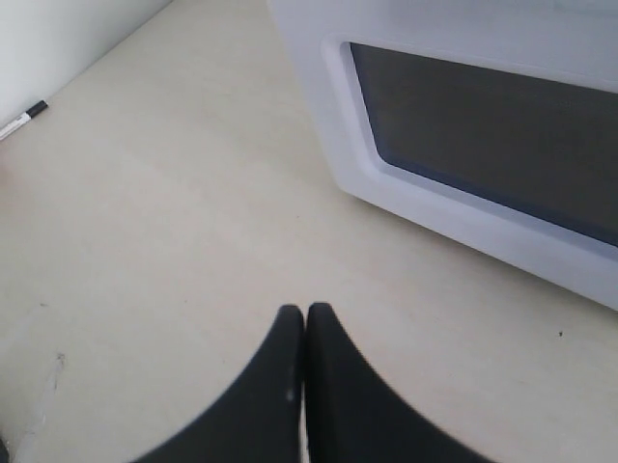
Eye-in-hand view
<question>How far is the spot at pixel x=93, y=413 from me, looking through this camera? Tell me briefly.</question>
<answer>The spot at pixel x=93, y=413 sits about 430 mm away.</answer>
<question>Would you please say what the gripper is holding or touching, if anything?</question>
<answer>The gripper doesn't appear to be holding anything.</answer>
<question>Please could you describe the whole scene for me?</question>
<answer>The view looks down on a beige surface with a few small dark specks and scuffs. A white or pale grey structure with a dark rectangular panel fills the upper right, while a slim white item with a black end lies near the left edge. Two dark, pointed gripper fingers meet at the bottom centre.</answer>
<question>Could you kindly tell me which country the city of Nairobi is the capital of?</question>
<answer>Kenya</answer>
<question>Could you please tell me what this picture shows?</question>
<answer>It shows a pale, lightly marked surface with a white-framed object with a dark panel at the upper right, a white pen-like item with a black end at the left, and dark gripper fingers at the bottom.</answer>
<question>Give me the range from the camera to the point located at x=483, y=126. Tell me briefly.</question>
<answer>That's 289 mm.</answer>
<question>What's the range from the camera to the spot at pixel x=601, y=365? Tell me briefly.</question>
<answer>333 mm from the camera.</answer>
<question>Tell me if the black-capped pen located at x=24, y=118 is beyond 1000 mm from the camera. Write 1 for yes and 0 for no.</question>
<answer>0</answer>
